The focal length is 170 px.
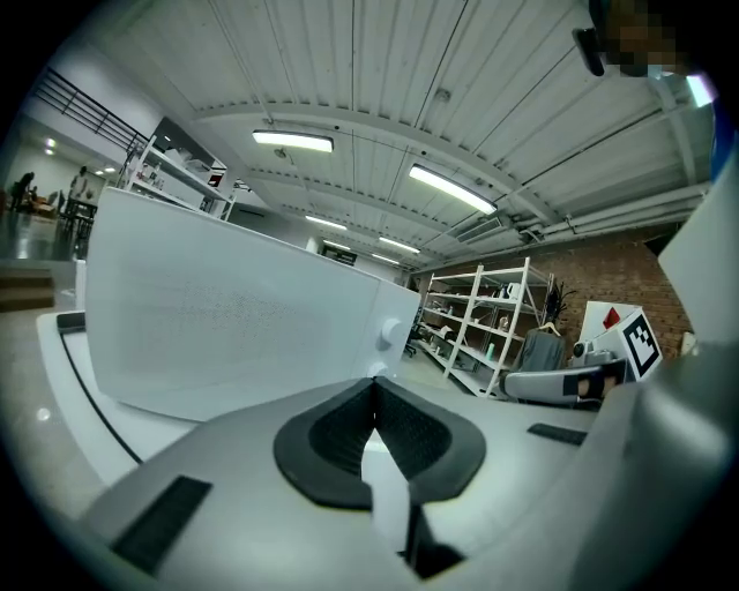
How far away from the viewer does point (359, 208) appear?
150.21 inches

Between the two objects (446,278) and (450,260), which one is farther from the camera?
(450,260)

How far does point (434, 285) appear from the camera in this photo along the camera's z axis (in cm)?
445.2

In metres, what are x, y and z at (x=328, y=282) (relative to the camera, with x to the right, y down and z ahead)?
(-0.059, -0.015, 0.237)

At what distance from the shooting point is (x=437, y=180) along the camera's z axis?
1823 millimetres

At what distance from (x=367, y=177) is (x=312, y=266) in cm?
326.1

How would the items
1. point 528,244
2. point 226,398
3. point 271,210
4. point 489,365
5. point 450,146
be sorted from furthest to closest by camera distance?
point 271,210, point 528,244, point 489,365, point 450,146, point 226,398

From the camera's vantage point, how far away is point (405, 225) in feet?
13.094

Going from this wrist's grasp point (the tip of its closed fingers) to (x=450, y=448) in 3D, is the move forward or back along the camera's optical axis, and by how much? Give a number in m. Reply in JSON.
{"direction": "back", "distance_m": 0.054}

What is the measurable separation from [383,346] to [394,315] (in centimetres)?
5.3

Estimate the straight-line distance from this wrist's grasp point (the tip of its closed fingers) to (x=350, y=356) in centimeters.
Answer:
16.4

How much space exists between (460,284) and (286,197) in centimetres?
485.4

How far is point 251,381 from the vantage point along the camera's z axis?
0.204m

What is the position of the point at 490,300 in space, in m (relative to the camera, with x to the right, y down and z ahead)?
(1.768, 0.111, 2.302)

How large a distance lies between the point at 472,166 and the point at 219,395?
8.288 feet

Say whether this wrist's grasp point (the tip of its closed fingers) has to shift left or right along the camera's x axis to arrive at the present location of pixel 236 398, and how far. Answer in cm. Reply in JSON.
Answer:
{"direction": "left", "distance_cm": 20.2}

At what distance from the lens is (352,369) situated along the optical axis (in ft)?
0.869

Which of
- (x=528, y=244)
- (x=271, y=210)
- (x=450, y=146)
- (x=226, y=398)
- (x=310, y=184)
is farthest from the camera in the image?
(x=271, y=210)

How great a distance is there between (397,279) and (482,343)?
263.6 cm

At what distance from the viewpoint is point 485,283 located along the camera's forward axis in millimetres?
2939

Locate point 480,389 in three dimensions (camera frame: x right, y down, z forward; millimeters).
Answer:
(1472, 1294, 1942)

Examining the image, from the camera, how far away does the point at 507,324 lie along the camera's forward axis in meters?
1.960

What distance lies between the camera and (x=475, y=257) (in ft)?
12.413

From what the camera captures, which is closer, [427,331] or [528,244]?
[528,244]

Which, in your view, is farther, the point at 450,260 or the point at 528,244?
the point at 450,260

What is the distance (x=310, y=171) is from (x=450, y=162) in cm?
267.9

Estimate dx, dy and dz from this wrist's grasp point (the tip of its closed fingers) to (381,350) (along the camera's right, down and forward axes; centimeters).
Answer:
(0.9, 3.9, 16.3)
